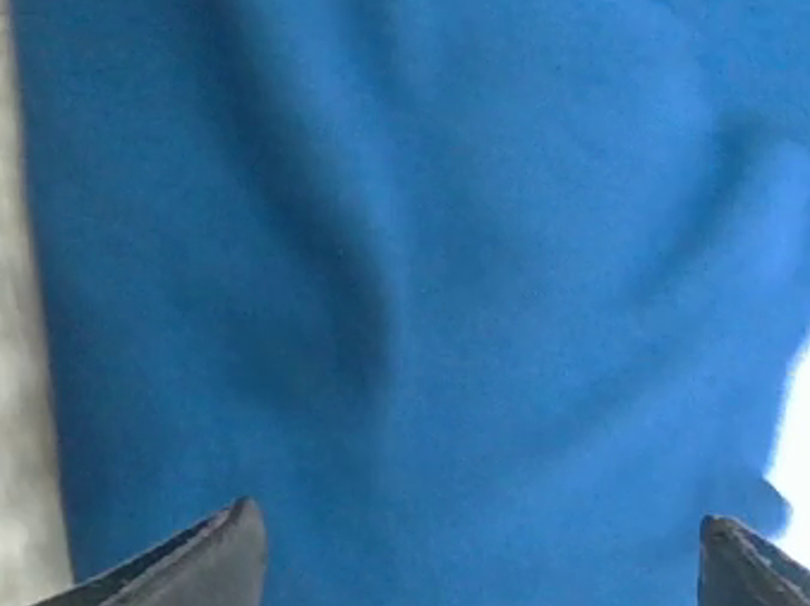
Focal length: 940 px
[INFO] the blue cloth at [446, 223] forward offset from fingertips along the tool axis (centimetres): 7.5
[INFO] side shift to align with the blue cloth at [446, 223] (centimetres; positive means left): 0.9
